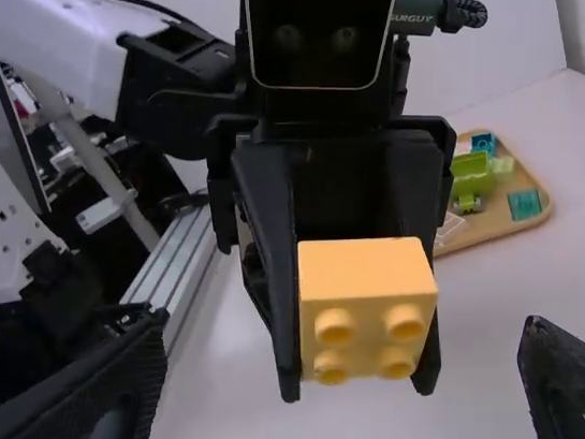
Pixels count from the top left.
[request] Teleop here, how wide is the studded block at (367, 306) so I can set the jaws in centimetres?
[reply] About 3.1 cm
